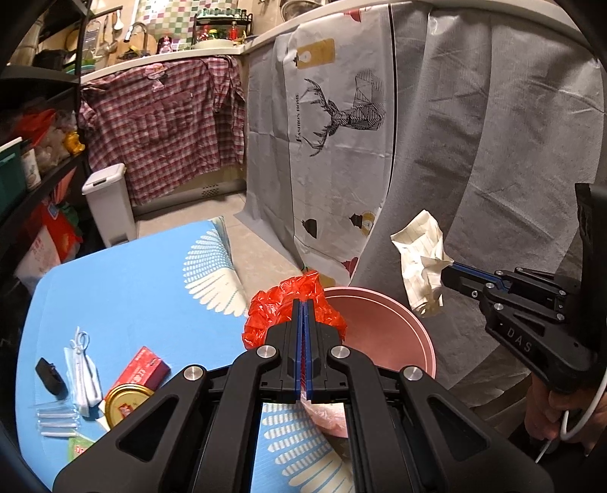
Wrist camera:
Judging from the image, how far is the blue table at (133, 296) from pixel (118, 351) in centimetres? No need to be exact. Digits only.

10

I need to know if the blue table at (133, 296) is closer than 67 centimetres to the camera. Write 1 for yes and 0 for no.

1

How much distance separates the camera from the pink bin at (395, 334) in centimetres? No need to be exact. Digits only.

37

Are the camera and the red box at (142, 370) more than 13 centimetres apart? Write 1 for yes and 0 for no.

1

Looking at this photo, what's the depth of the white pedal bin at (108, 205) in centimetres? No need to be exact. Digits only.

69

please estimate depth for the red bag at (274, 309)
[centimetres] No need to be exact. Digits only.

17

